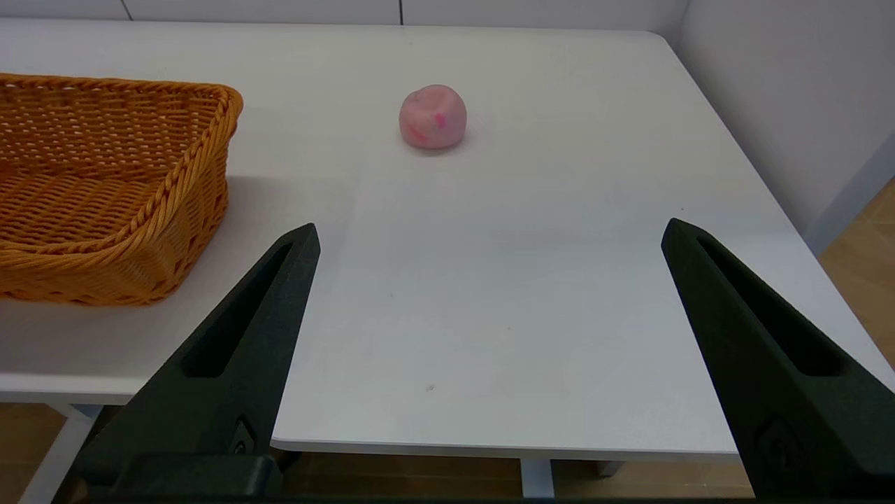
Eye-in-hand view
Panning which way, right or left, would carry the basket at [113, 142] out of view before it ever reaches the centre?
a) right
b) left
a
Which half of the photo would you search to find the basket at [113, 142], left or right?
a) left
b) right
a
